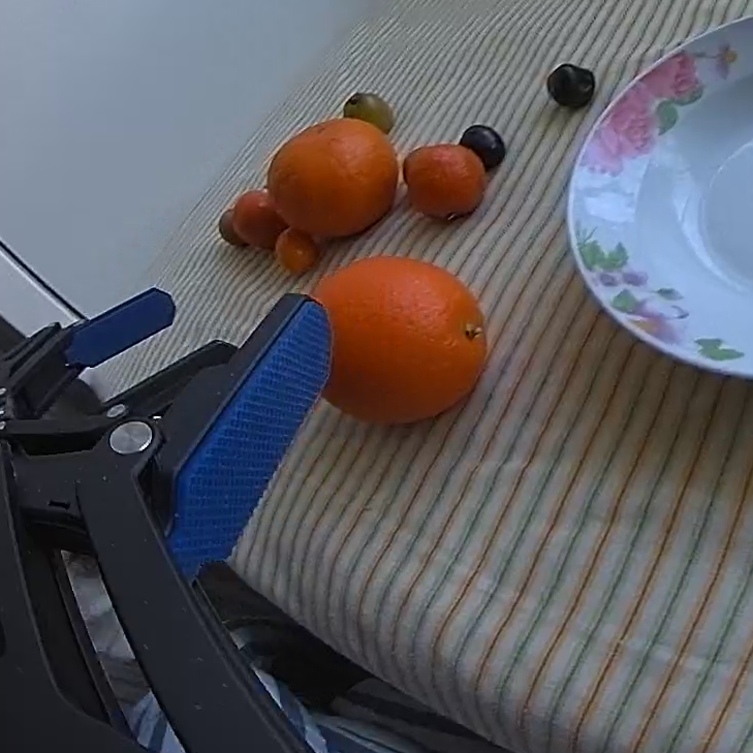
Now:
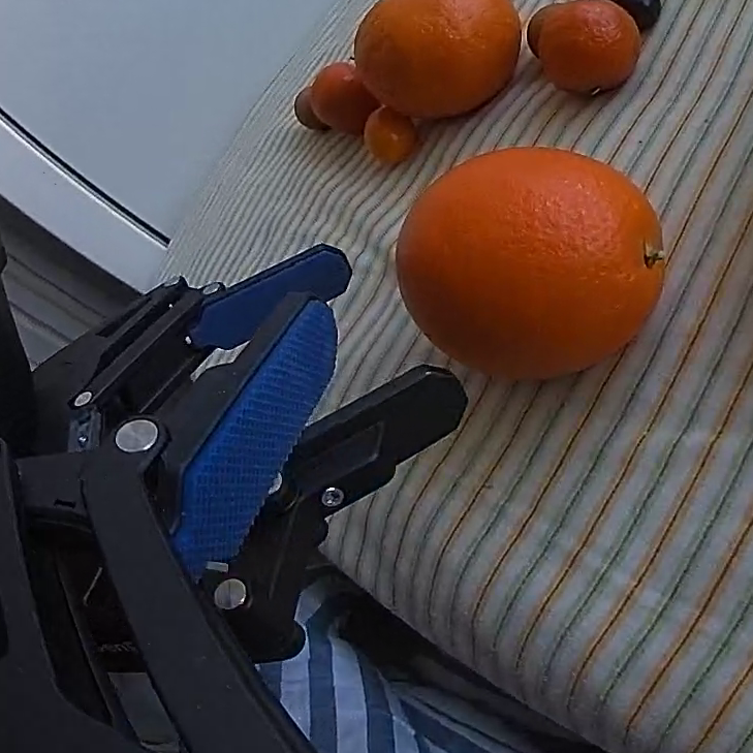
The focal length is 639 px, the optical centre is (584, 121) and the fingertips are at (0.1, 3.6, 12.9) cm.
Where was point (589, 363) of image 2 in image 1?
[437, 411]
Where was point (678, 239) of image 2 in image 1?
[504, 323]
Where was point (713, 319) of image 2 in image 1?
[526, 380]
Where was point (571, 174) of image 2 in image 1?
[413, 273]
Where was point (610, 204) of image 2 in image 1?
[439, 293]
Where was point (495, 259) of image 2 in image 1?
[356, 331]
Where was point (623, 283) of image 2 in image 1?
[447, 348]
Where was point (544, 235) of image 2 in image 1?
[391, 313]
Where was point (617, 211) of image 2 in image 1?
[443, 298]
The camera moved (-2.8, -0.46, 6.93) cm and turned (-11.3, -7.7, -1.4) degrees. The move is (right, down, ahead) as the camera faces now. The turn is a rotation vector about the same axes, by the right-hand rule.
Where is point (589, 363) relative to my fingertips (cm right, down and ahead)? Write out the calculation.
In image 1: (437, 411)
Lens distortion: too large to triangulate
Depth ≈ 15.6 cm
Right of the camera ≈ 0.1 cm
Down from the camera ≈ 6.2 cm
From the fingertips = (right, down, depth) − fingertips = (0.1, 6.2, 15.6) − (0.1, 3.6, 12.9) = (0.0, 2.6, 2.7) cm
Would the fingertips close on that exact spot? no
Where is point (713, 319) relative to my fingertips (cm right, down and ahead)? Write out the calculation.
In image 1: (526, 380)
Lens distortion: too large to triangulate
Depth ≈ 16.9 cm
Right of the camera ≈ 3.6 cm
Down from the camera ≈ 5.5 cm
From the fingertips = (right, down, depth) − fingertips = (3.6, 5.5, 16.9) − (0.1, 3.6, 12.9) = (3.5, 1.9, 4.0) cm
Would the fingertips close on that exact spot? no
